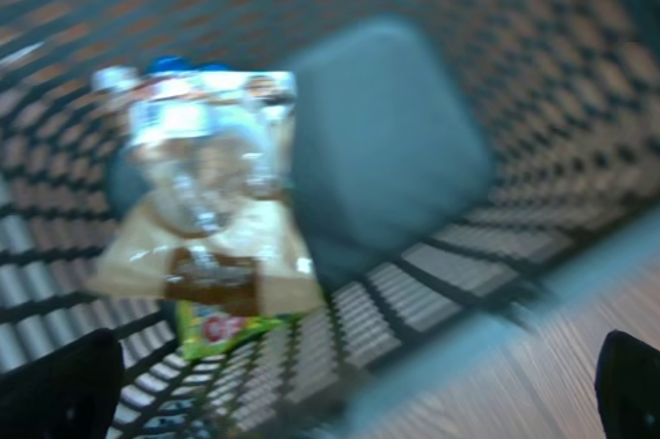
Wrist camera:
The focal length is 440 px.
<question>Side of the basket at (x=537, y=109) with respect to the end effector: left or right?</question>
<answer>right</answer>
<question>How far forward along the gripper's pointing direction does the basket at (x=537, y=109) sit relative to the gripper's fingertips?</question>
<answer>27.2 centimetres forward.</answer>
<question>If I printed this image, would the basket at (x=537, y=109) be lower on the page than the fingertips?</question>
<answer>No.</answer>
